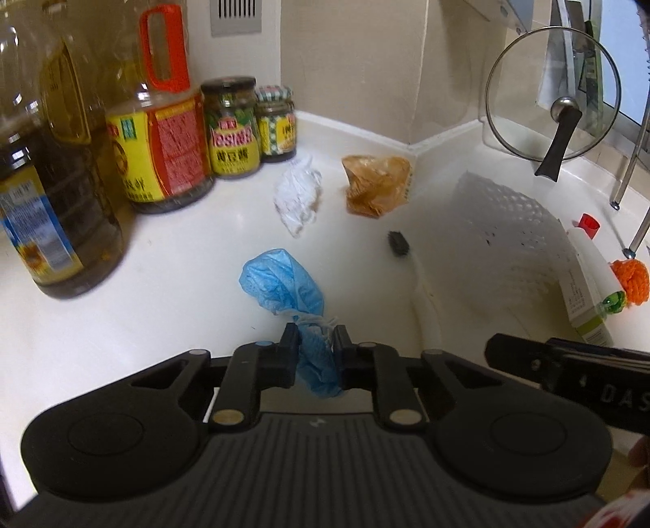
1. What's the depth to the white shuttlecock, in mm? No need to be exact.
I can't see the white shuttlecock here.
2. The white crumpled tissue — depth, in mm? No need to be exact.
280mm.
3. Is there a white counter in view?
Yes.
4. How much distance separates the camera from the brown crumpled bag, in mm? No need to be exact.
280mm.
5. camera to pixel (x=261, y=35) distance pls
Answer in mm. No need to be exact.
334mm.
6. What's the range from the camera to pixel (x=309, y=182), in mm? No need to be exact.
286mm.
